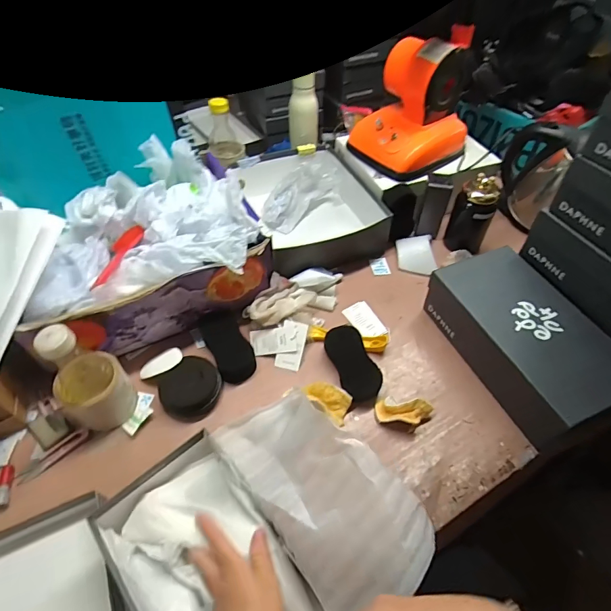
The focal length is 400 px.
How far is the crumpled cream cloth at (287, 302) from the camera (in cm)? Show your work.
Edges: (245, 308), (337, 284)
Real span ≈ 17.1 cm
Apparent span = sqrt((337 - 245)^2 + (308 - 284)^2) = 95 px
Distance = focal length * real span / apparent span = 400 * 17.1 / 95 = 72.0 cm
